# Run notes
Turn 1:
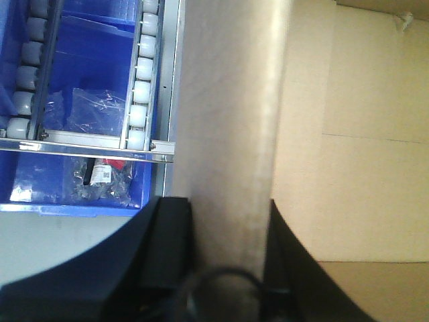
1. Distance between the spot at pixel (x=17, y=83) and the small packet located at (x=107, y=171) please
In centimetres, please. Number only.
46.1
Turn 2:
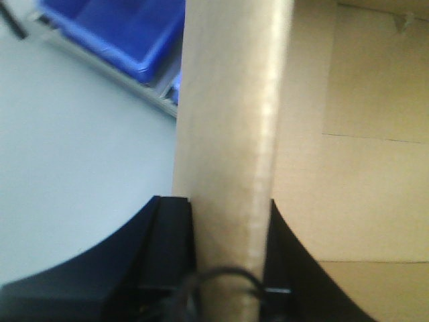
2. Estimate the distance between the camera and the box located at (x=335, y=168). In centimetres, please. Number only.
33.1
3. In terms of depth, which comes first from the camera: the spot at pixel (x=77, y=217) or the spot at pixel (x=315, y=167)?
spot at pixel (x=315, y=167)
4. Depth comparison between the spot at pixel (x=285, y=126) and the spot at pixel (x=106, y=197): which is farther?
spot at pixel (x=106, y=197)
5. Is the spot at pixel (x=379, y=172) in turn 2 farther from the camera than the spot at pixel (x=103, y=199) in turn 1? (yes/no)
No.
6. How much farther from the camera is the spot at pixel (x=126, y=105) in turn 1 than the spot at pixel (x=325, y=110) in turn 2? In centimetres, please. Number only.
12.7
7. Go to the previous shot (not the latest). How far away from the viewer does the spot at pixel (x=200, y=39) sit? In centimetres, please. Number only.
12.4
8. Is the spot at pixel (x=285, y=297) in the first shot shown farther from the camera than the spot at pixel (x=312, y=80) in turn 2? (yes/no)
No.
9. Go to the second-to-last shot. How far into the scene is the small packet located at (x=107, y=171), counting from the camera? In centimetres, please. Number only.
86.1
